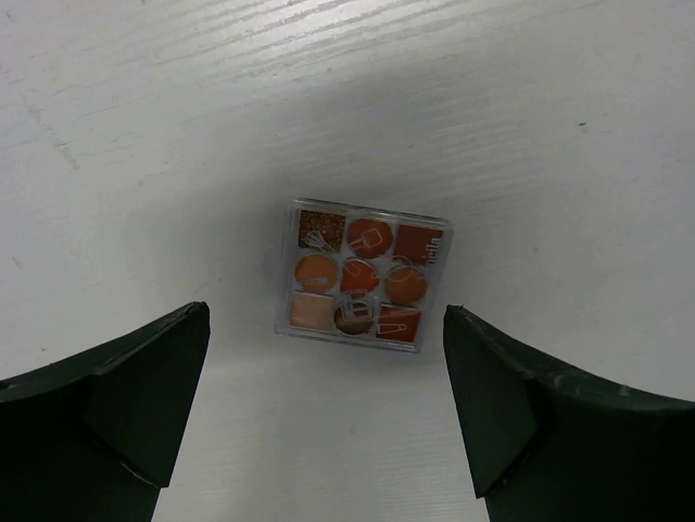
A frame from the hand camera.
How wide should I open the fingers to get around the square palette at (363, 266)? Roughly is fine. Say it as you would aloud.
seven centimetres

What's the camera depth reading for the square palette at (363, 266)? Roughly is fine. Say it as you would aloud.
nineteen centimetres

